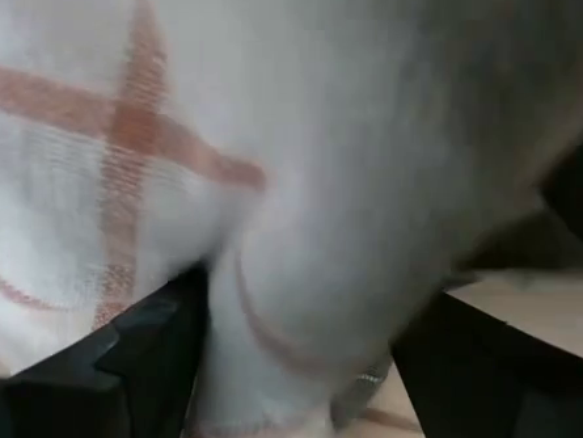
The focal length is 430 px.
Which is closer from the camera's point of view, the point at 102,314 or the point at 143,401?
the point at 143,401

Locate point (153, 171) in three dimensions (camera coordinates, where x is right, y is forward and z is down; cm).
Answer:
(-3.5, 10.7, -1.2)

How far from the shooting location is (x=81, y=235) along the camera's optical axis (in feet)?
0.379

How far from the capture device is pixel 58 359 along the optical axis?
0.059m

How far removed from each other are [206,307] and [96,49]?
6.9 cm

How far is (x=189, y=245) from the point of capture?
0.362 feet

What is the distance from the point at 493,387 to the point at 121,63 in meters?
0.103

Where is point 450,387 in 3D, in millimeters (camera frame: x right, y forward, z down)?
(29, 81, 31)

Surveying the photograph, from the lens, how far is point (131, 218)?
0.366 ft

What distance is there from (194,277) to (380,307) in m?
0.041

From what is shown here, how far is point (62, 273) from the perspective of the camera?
121mm

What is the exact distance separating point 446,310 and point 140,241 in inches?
3.03

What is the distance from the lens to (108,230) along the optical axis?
4.48 inches

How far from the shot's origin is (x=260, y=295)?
0.315 ft

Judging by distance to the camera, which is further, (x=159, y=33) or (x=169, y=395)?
(x=159, y=33)

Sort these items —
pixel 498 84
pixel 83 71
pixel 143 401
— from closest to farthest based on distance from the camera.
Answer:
pixel 143 401
pixel 498 84
pixel 83 71

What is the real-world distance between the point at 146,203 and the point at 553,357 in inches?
3.60

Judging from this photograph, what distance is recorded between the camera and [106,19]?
10.1 centimetres

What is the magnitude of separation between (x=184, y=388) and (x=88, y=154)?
6.3cm

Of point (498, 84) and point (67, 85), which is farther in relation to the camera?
point (67, 85)

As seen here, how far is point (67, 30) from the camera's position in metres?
0.104

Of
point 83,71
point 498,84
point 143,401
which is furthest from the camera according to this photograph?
point 83,71

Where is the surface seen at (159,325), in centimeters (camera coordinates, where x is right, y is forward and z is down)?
(-2.2, 7.1, 1.8)
